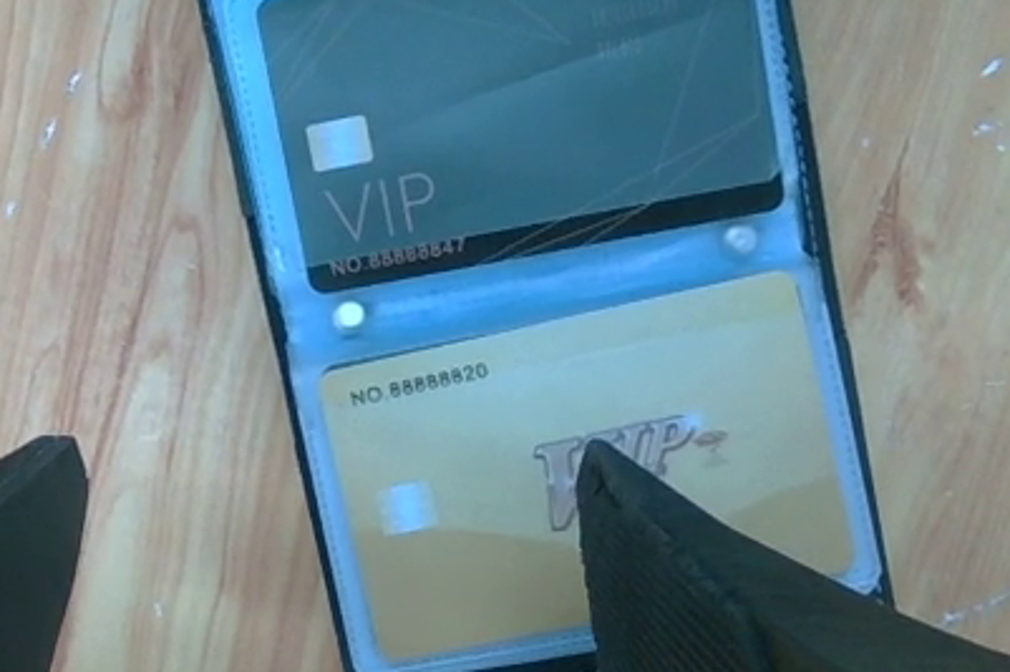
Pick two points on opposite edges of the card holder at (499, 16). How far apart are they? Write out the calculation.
Real size: about 10.0 cm
Opposite edges: (270, 320), (818, 201)
Size in pixels = sqrt((818 - 270)^2 + (320 - 201)^2) = 561 px
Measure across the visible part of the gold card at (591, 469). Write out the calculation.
Real size: about 8.6 cm
Opposite edges: (347, 524), (827, 418)
Size in pixels = sqrt((827 - 347)^2 + (524 - 418)^2) = 492 px
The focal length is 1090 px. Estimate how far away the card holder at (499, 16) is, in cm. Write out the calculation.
Distance from the camera = focal length * real size / size in pixels = 1090 * 10.0 / 561 = 19.4 cm
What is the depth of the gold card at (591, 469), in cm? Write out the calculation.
Distance from the camera = focal length * real size / size in pixels = 1090 * 8.6 / 492 = 19.1 cm
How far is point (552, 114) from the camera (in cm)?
19.0
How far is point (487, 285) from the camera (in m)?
0.194
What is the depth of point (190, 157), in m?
0.207
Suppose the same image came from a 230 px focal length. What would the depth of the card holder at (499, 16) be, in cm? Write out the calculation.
Distance from the camera = focal length * real size / size in pixels = 230 * 10.0 / 561 = 4.1 cm
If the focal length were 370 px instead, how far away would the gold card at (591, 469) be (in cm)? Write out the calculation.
Distance from the camera = focal length * real size / size in pixels = 370 * 8.6 / 492 = 6.5 cm
